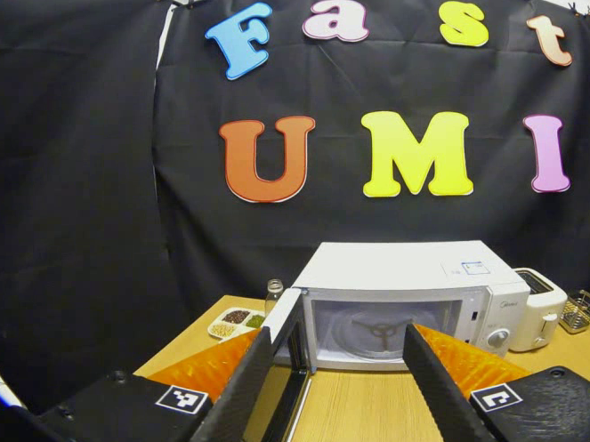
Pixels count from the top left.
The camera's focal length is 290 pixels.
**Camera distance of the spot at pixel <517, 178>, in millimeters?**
664

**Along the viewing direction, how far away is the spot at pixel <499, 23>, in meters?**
0.559

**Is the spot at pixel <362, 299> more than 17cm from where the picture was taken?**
yes

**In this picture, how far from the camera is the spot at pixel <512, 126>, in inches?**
25.6

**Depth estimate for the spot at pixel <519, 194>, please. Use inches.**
26.2

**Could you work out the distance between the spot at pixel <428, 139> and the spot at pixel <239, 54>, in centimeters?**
69.3

